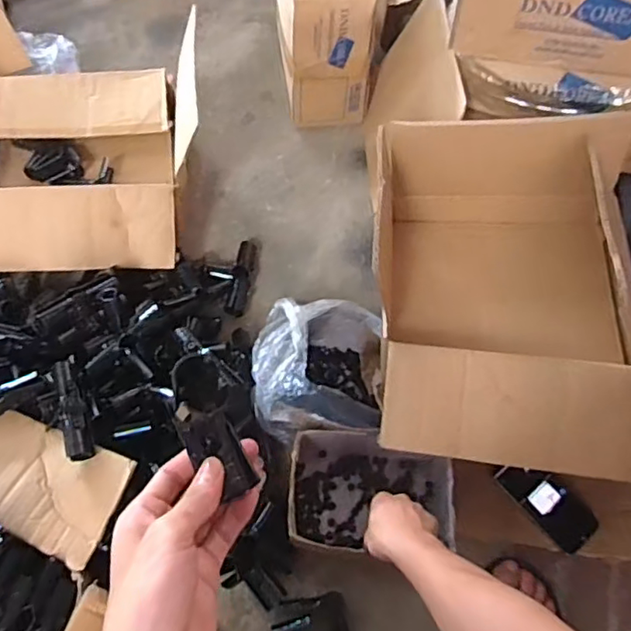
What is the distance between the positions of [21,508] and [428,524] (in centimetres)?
48.6

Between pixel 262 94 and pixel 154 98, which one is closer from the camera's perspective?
pixel 154 98

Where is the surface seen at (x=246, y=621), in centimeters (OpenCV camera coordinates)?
(-9.1, 39.9, 75.5)

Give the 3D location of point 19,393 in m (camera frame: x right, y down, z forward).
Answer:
(-0.397, 0.104, 0.748)

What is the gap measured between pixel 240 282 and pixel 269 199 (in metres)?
0.20

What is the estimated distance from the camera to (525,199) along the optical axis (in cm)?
83.0

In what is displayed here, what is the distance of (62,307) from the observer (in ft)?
2.53

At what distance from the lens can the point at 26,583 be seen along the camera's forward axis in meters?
0.62

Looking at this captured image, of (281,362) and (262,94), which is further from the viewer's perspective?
(262,94)

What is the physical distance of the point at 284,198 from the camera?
3.509 feet

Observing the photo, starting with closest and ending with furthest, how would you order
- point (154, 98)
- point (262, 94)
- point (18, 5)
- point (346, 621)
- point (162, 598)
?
1. point (162, 598)
2. point (346, 621)
3. point (154, 98)
4. point (262, 94)
5. point (18, 5)

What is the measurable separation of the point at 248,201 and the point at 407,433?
0.54m

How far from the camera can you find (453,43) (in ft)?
2.85

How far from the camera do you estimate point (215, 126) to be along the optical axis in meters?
1.14

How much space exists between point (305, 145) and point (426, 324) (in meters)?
0.46

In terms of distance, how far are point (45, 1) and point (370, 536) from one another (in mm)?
1410

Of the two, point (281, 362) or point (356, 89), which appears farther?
point (356, 89)

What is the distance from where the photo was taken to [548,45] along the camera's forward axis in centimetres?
82.9

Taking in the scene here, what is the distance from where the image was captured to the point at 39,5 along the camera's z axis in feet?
4.42

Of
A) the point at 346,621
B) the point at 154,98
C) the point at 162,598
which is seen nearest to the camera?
the point at 162,598

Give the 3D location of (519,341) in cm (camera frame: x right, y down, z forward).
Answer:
(28.4, 3.6, 84.7)

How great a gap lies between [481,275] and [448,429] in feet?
0.79

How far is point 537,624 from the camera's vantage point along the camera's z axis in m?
0.48
